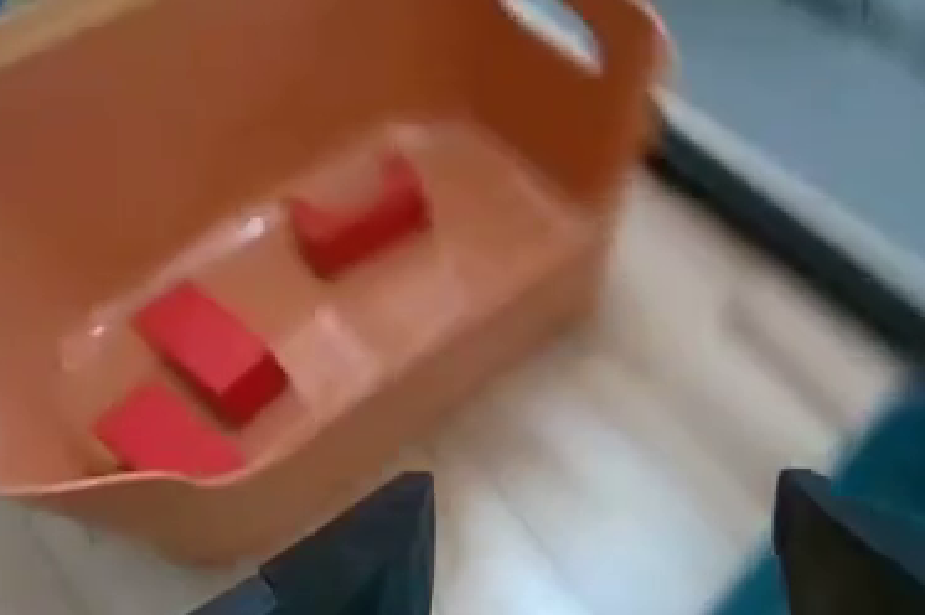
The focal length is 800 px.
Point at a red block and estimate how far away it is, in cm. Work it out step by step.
Position in the image: (207, 345)
Opposite edges: (160, 295), (266, 406)
Size in pixels = √((266 − 160)² + (406 − 295)²) = 153 px
Actual size ≈ 6.7 cm
Depth = focal length × actual size / size in pixels = 800 × 6.7 / 153 = 35.0 cm
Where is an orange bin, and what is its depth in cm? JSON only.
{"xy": [85, 182], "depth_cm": 34.9}
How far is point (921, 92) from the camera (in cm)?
165.8
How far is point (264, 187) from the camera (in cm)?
40.7
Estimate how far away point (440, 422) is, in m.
0.344
